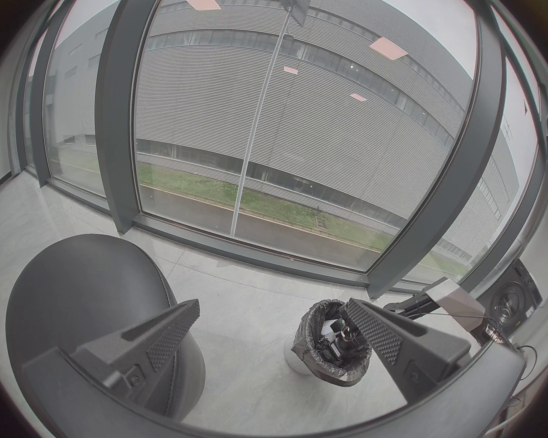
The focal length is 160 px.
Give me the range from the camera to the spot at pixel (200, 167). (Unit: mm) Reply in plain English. Seen from the camera, the spot at pixel (200, 167) lies at a depth of 600 millimetres.
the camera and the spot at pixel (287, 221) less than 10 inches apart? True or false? false
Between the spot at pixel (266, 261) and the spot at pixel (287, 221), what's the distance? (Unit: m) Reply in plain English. The actual distance between the spot at pixel (266, 261) and the spot at pixel (287, 221) is close to 0.221 metres.
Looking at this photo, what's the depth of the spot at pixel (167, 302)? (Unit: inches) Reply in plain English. In this image, the depth of the spot at pixel (167, 302) is roughly 5.8 inches.
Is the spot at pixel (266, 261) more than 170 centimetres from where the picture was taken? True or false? false
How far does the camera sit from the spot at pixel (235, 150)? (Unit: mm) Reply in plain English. Relative to the camera, the spot at pixel (235, 150) sits at a depth of 559 millimetres.
